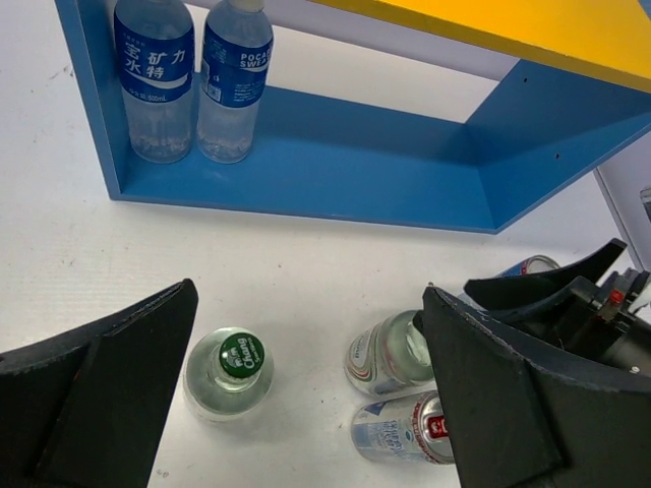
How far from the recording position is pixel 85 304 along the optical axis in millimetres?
372

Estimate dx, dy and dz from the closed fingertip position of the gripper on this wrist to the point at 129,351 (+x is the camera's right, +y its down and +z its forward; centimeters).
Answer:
(-4.4, 0.9, -4.9)

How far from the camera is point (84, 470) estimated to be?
8.3 centimetres

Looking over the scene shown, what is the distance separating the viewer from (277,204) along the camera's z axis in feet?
1.556

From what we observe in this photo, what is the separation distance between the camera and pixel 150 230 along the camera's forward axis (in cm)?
42.1

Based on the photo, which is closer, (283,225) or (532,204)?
(283,225)

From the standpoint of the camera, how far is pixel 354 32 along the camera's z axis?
653 mm

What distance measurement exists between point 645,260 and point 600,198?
0.457 ft

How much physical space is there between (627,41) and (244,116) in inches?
14.10

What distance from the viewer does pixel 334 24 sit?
0.639 metres

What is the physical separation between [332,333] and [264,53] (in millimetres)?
288

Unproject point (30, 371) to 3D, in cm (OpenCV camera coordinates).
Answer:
(-5.1, 2.2, 6.8)

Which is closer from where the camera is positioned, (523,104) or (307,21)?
(523,104)

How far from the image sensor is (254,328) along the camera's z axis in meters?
0.413

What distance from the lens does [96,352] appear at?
8.6 centimetres

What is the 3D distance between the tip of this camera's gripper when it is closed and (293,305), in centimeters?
29.3

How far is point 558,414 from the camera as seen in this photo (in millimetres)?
63

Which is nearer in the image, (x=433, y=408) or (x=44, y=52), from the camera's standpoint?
(x=433, y=408)

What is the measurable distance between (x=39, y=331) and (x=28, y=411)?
0.352 metres

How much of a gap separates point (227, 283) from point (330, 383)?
151 millimetres

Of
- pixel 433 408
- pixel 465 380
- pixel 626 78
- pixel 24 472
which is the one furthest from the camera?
pixel 626 78

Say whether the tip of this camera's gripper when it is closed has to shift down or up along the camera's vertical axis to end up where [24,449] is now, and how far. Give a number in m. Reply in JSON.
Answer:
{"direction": "down", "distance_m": 0.017}

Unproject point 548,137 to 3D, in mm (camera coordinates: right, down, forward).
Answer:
(279, -135, 490)

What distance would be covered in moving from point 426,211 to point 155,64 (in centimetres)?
37.1

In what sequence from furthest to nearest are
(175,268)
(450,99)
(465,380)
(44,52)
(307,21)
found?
(450,99) → (307,21) → (44,52) → (175,268) → (465,380)

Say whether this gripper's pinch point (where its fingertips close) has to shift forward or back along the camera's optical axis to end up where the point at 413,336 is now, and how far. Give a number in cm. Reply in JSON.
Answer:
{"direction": "forward", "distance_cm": 17.0}

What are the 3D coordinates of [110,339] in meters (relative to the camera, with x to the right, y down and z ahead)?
(-0.050, 0.022, 0.092)
